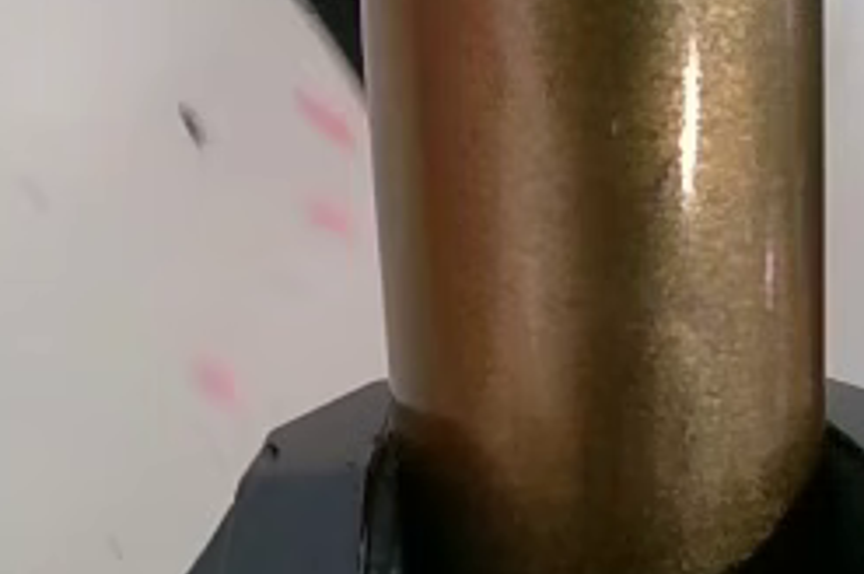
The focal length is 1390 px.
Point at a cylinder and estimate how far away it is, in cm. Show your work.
Position in the image: (578, 145)
Endpoints: (378, 224), (818, 216)
Span in pixels = sqrt((818 - 378)**2 + (224 - 216)**2) = 440 px
Physical span ~ 2.5 cm
Depth = focal length * physical span / span in pixels = 1390 * 2.5 / 440 = 7.9 cm
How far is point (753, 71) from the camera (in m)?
0.08
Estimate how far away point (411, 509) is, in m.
0.08
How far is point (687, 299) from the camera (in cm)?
7.5
